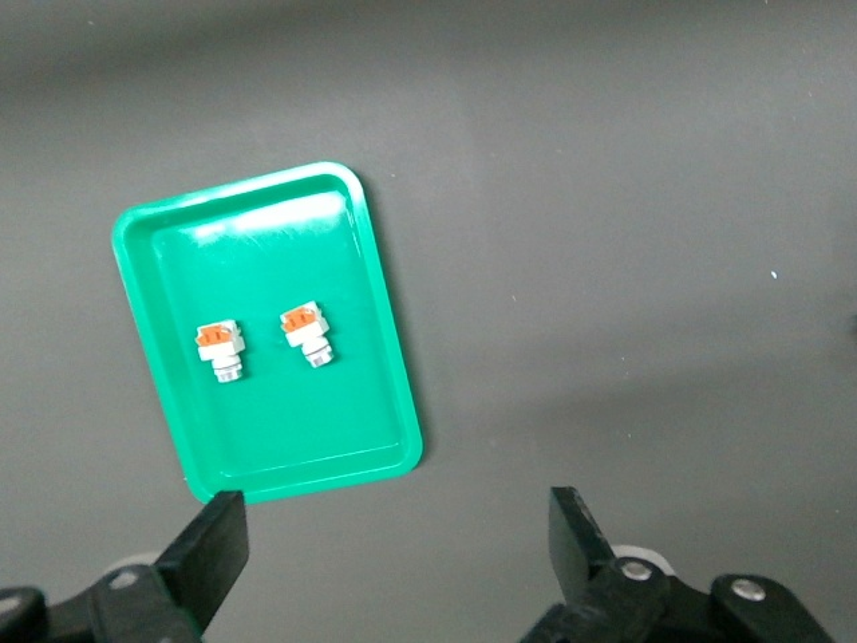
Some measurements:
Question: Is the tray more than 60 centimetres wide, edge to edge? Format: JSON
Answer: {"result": false}

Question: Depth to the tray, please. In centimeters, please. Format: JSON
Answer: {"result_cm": 56.7}

